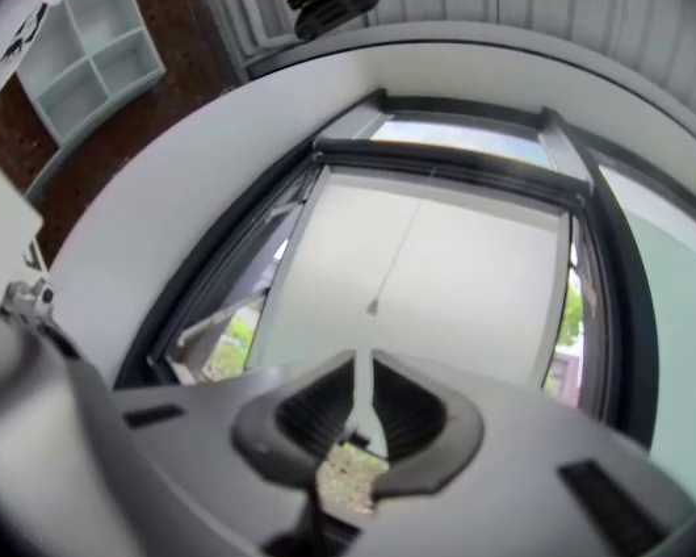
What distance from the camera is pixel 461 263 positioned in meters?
0.47

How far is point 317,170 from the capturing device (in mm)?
620

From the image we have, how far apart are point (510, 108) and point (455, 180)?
0.80 meters

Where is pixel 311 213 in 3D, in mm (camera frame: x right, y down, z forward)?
(-129, -227, 668)

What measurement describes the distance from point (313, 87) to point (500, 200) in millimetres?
742

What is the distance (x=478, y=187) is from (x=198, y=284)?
75.6cm

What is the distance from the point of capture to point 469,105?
0.70m

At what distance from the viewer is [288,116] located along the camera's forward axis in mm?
505

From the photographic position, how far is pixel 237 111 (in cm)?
36.7

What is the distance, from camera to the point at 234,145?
0.41 meters

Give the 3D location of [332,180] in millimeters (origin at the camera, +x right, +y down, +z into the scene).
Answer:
(-59, -359, 674)

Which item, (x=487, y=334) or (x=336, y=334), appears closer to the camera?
(x=487, y=334)

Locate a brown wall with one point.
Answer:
(107, 160)

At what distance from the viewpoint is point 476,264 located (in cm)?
45.8

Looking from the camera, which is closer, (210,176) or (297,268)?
(210,176)

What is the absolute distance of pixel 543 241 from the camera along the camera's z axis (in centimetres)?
39.0

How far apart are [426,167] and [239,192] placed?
0.53 meters
